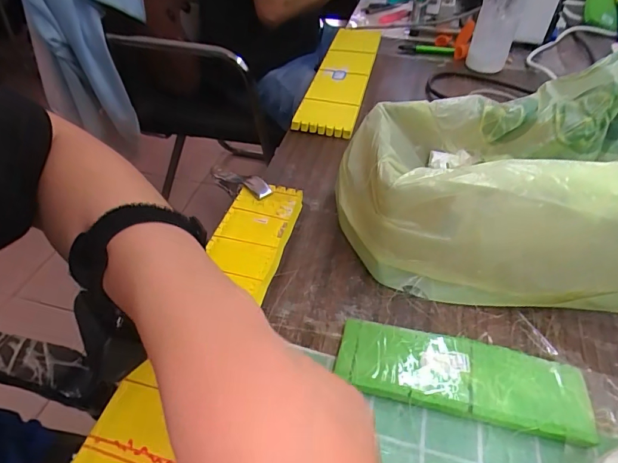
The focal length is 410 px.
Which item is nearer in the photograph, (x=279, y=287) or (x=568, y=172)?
(x=568, y=172)

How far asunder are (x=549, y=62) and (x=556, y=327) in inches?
23.48

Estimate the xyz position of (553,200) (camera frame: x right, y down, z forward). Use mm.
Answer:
(174, -22, 291)

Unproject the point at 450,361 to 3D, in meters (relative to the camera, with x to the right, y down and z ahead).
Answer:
(0.107, 0.098, 0.309)

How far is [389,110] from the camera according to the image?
393 millimetres

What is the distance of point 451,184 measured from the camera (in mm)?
298

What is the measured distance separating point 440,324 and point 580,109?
24.9cm

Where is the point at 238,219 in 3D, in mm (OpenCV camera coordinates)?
(-70, -11, 403)

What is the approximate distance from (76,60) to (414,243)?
87.0 cm

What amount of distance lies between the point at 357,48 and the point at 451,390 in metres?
0.601

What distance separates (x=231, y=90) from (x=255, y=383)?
86.1 centimetres

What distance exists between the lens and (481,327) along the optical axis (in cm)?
34.7

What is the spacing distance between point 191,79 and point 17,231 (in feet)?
2.404

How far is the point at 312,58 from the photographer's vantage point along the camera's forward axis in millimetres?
988

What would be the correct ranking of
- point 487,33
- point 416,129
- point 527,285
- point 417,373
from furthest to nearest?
point 487,33
point 416,129
point 527,285
point 417,373

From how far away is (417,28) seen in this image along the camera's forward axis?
77.1 cm

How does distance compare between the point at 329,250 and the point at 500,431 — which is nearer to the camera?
the point at 500,431

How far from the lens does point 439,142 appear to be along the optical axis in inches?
16.07

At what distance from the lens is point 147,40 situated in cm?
84.3

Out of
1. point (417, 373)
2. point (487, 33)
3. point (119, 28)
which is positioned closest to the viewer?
point (417, 373)

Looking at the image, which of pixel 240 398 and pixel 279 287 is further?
pixel 279 287

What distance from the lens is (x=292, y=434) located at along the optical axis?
0.533ft

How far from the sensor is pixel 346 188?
1.284ft
